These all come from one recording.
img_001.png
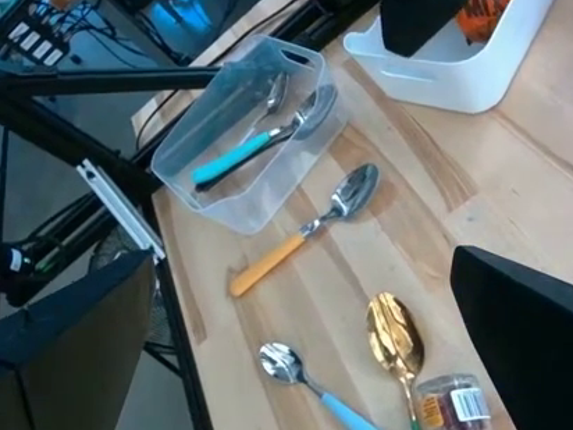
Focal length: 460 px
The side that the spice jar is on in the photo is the right.
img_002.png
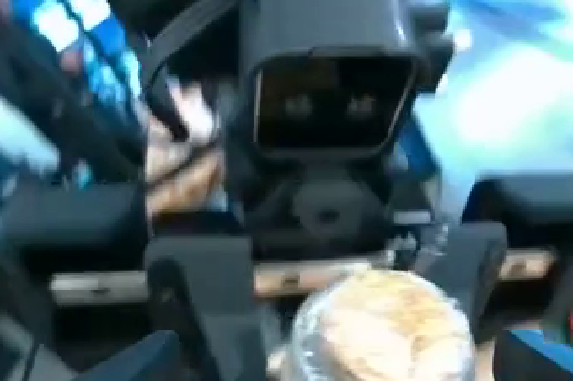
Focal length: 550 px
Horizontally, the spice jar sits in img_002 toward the right.
